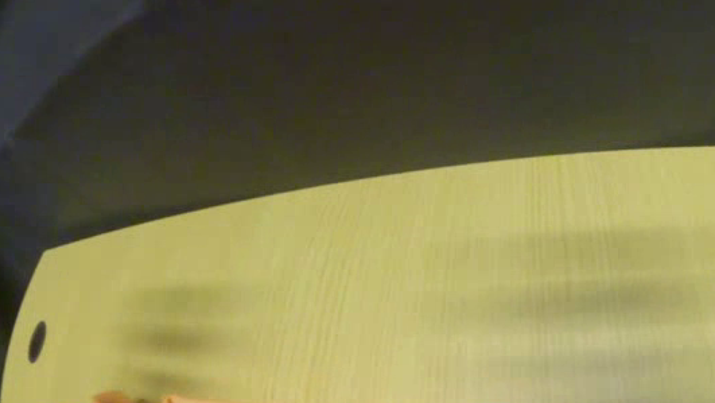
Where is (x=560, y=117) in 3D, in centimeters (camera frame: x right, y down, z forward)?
(13.5, -7.0, 27.1)

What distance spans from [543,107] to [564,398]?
0.21 metres

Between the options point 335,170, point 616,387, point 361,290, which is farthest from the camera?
point 335,170

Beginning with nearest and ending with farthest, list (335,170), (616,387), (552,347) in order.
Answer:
(616,387)
(552,347)
(335,170)

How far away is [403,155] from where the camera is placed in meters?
0.34

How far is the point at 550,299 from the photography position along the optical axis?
0.785 feet

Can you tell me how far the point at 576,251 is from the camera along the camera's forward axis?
0.847 ft

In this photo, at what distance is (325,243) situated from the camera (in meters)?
0.37

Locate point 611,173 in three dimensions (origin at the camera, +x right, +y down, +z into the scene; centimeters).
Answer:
(19.7, -3.1, 29.8)

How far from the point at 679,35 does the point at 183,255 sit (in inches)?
19.34

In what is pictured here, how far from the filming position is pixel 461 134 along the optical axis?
30.6 centimetres

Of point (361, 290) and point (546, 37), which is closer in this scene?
point (546, 37)

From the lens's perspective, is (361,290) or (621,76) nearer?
(621,76)

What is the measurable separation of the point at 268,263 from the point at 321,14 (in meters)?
0.23

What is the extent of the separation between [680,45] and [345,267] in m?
0.30

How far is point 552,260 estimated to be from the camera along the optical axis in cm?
26.1

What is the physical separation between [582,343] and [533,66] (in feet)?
0.65

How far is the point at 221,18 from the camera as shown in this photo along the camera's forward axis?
264 millimetres

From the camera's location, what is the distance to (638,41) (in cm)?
20.7

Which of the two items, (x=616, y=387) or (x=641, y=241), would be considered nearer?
(x=616, y=387)

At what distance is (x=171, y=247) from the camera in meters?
0.48

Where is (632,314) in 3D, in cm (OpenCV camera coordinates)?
(15.8, 7.4, 20.6)
